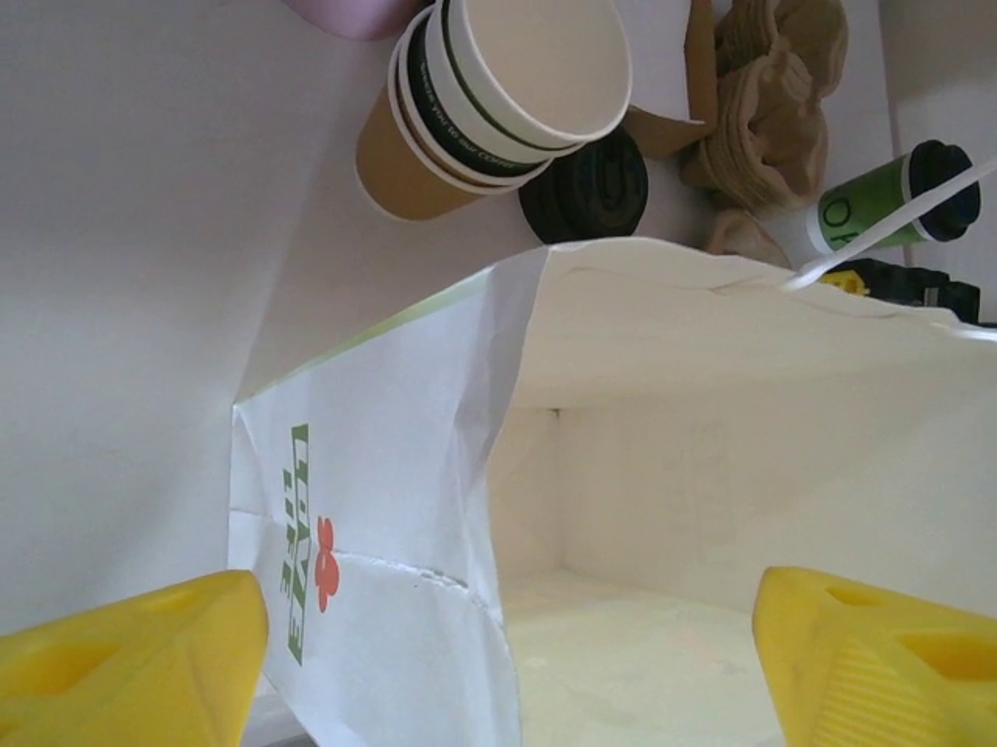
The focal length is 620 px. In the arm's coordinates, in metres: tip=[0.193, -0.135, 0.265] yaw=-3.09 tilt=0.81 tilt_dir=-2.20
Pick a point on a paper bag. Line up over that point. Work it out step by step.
Paper bag: at (359, 525)
Where the gripper would land: (440, 578)
Offset right in the image ~ 0.001 m
Offset up in the image ~ 0.006 m
Image right, in the arm's axes = (cos(yaw), sin(yaw)) = (cos(-3.09), sin(-3.09)) = (-0.999, -0.052)
Image up, in the arm's axes = (-sin(yaw), cos(yaw)) = (0.052, -0.999)
Move = offset right * image right + offset up * image up = 0.001 * (-0.999, -0.052) + 0.006 * (0.052, -0.999) = (-0.001, -0.006) m
Target = tip + move = (0.193, -0.135) + (-0.001, -0.006) = (0.192, -0.141) m
Distance to move = sqrt((-0.001)**2 + (-0.006)**2) = 0.006 m
Lined up already (within 0.02 m)? 0.006 < 0.02, so yes
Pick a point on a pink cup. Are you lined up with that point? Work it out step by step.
Pink cup: at (365, 24)
Where the gripper would land: (440, 578)
Offset right in the image ~ 0.054 m (as if seen from straight overhead; perspective puts the point's pixel left of the landing spot)
Offset up in the image ~ 0.274 m
Image right, in the arm's axes = (cos(yaw), sin(yaw)) = (cos(-3.09), sin(-3.09)) = (-0.999, -0.052)
Image up, in the arm's axes = (-sin(yaw), cos(yaw)) = (0.052, -0.999)
Move = offset right * image right + offset up * image up = 0.054 * (-0.999, -0.052) + 0.274 * (0.052, -0.999) = (-0.040, -0.277) m
Target = tip + move = (0.193, -0.135) + (-0.040, -0.277) = (0.153, -0.412) m
Distance to move = sqrt((-0.040)**2 + (-0.277)**2) = 0.280 m
Lined up (within 0.02 m)? 0.280 >= 0.02, so no
